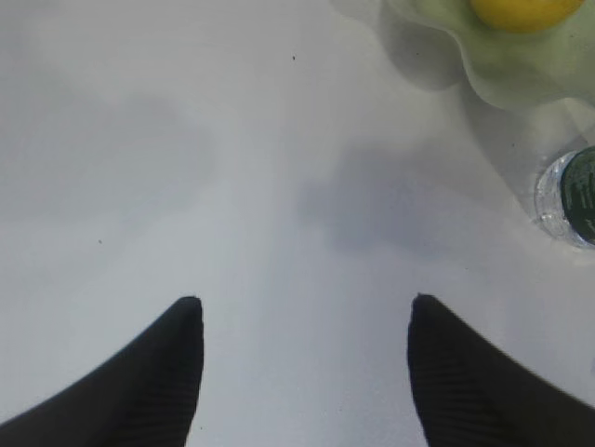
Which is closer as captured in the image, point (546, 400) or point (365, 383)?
point (546, 400)

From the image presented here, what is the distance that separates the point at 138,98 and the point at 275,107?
7.7cm

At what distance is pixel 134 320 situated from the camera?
0.24m

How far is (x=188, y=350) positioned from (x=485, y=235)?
0.21 metres

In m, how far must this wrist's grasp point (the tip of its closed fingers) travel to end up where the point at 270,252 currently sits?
0.13

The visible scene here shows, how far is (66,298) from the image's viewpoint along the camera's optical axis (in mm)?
242

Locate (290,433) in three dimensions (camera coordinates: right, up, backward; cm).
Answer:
(-0.4, -11.9, -24.4)

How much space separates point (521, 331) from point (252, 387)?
153 millimetres

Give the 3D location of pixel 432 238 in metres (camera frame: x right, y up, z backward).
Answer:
(0.077, -0.017, -0.262)

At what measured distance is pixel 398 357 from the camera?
253 mm

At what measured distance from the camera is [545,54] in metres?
0.28

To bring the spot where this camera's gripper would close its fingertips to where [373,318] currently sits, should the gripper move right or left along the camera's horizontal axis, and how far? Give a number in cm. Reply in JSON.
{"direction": "right", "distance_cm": 4.0}

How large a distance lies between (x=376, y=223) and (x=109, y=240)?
0.15 m

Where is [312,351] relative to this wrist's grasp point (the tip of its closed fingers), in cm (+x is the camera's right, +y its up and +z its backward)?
(0.6, -4.6, -12.9)

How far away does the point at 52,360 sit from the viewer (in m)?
0.24

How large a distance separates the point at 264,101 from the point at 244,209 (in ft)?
0.21

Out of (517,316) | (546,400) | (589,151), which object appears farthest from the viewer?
(517,316)

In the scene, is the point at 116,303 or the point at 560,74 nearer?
the point at 116,303

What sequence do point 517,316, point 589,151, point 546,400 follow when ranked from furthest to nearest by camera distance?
point 517,316 > point 589,151 > point 546,400

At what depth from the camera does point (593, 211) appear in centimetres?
22.2

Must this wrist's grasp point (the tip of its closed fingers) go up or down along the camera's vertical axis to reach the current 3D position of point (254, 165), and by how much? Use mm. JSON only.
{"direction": "up", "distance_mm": 56}

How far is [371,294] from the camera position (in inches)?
10.06

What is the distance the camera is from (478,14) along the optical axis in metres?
0.26

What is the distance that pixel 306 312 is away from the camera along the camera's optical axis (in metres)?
0.25

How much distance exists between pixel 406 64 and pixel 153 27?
0.484 ft

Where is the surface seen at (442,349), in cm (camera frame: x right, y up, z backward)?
(3.0, -2.9, -9.6)
